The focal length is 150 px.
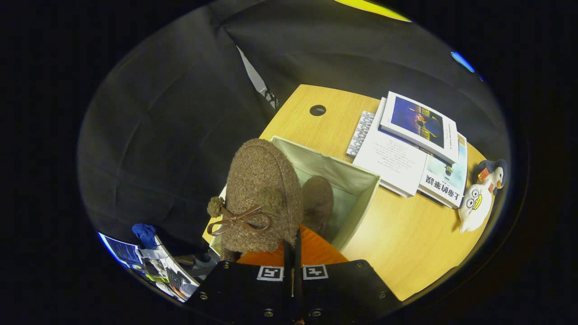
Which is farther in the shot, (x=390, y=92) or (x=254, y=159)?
(x=390, y=92)

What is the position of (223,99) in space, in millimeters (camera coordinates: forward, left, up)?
(635, 370, 412)

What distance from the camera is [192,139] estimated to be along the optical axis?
60.8cm

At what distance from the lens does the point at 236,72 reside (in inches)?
23.09

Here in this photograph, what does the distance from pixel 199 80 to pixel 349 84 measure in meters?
0.666

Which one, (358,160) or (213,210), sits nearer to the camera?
(213,210)

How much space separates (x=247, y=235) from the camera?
0.325ft

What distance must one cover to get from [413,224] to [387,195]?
12.7cm

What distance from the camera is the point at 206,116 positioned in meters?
0.611

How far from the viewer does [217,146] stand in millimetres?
767

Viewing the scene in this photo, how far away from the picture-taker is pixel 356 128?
1.221 ft

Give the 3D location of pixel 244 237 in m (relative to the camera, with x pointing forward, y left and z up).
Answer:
(0.098, 0.038, -0.061)

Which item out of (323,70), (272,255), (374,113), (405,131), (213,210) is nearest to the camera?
(272,255)

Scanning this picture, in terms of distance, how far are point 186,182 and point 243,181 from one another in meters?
0.787

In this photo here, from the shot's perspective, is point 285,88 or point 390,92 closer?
point 390,92

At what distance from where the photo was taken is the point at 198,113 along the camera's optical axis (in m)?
0.568

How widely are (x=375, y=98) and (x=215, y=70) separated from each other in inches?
29.01

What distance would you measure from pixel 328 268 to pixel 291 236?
0.050m

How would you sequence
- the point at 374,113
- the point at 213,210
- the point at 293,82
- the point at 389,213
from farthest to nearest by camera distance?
the point at 293,82 → the point at 374,113 → the point at 389,213 → the point at 213,210

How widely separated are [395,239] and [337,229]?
0.537 ft

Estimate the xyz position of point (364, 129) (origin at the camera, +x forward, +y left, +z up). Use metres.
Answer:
(0.362, -0.192, 0.121)

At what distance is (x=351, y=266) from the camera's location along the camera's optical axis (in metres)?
0.061

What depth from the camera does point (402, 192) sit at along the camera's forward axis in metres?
0.261
